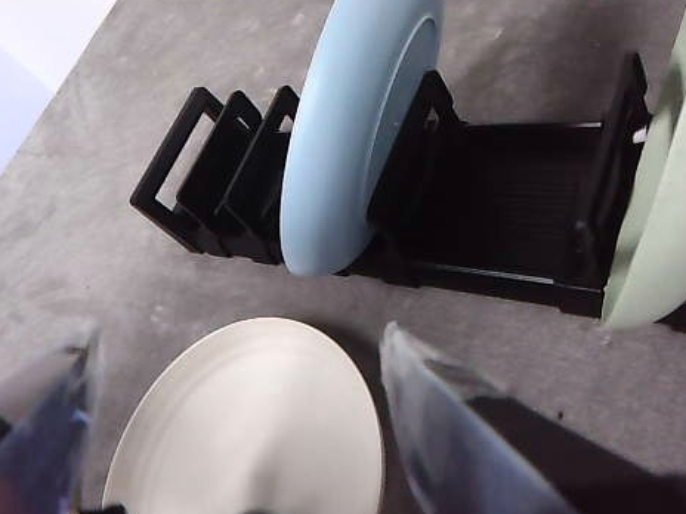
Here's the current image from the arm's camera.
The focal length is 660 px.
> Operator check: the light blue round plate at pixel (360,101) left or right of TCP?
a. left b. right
b. right
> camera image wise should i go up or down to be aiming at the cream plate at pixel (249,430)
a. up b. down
b. down
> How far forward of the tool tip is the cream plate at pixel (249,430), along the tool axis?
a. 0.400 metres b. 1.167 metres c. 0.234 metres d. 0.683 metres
c. 0.234 metres
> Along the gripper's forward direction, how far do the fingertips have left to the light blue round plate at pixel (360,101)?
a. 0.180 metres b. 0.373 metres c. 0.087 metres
a. 0.180 metres
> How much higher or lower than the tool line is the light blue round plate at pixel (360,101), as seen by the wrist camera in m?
Up: 0.013 metres
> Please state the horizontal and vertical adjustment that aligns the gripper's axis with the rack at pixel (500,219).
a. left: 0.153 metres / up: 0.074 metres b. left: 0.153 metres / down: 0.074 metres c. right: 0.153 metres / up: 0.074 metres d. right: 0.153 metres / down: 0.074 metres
d. right: 0.153 metres / down: 0.074 metres
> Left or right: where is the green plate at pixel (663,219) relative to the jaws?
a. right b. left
a. right
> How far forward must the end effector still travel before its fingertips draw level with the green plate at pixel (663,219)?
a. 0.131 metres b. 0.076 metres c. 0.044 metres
b. 0.076 metres
